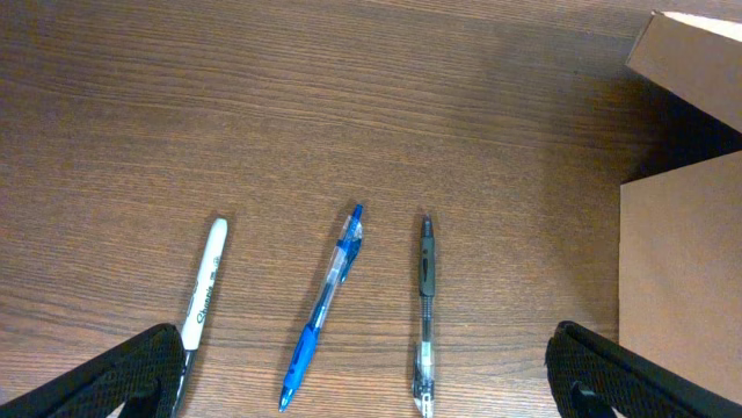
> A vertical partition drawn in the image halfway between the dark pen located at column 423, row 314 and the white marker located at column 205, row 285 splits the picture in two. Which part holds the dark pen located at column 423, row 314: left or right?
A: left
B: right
B
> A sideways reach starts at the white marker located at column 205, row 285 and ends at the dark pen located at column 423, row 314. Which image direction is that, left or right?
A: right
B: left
A
